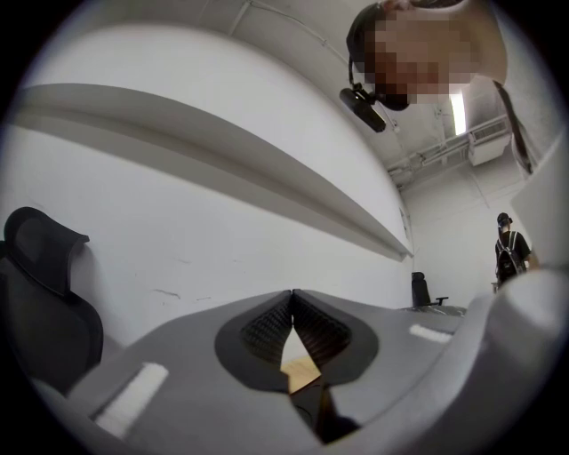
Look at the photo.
* **depth at the spot at pixel [265, 115]:** 0.422 meters
* **sensor-to-spot at pixel [188, 155] distance:** 0.378 meters
* **farther from viewpoint the spot at pixel [190, 137] vs the spot at pixel [388, 189]:** The spot at pixel [388, 189]
* **camera depth of the spot at pixel [180, 224]:** 0.332 meters
* **measured depth of the spot at pixel [234, 140]:** 0.385 meters
* **the spot at pixel [297, 213] z-depth:** 0.617 meters
